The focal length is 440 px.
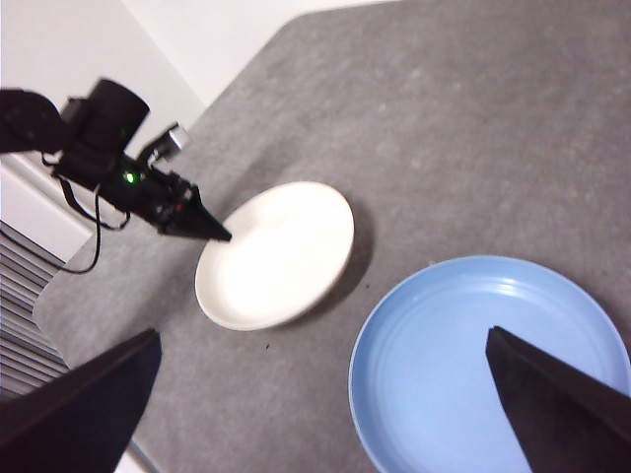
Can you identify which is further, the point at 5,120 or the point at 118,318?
the point at 118,318

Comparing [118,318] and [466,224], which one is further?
[118,318]

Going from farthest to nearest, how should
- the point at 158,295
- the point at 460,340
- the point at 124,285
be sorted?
1. the point at 124,285
2. the point at 158,295
3. the point at 460,340

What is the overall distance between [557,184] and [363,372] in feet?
0.820

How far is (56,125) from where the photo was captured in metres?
0.403

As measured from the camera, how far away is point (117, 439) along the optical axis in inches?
4.03

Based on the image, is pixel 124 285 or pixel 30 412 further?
pixel 124 285

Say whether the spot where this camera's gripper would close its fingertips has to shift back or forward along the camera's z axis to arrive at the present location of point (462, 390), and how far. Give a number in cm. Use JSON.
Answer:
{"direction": "forward", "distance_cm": 22.0}

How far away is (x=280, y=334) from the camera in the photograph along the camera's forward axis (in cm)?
46.0

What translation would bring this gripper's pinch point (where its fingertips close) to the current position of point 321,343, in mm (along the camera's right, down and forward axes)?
(-2, 75, 307)

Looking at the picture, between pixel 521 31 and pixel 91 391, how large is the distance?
63.9 cm

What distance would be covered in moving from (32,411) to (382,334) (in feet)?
1.083

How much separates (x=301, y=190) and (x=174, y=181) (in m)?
0.145

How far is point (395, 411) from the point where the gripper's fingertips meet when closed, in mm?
263

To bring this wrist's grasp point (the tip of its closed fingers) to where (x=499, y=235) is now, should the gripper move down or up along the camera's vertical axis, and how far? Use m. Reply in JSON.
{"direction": "up", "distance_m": 0.030}

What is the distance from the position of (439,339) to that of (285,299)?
16.9cm

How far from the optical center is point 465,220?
439 mm

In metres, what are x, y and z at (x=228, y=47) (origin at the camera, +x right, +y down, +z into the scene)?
(-0.236, -0.465, 1.107)

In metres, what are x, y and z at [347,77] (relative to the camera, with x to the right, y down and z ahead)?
(0.038, -0.248, 0.700)

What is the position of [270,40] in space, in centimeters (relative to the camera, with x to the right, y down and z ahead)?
(-10.8, -40.0, 91.8)

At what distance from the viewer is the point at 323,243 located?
49.1cm

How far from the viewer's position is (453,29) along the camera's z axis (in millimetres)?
644

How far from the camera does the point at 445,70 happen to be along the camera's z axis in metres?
0.596

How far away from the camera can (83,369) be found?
0.319 feet

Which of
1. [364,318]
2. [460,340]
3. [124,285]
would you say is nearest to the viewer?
[460,340]

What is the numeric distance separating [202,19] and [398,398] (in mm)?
1020

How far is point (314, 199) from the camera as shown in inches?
20.51
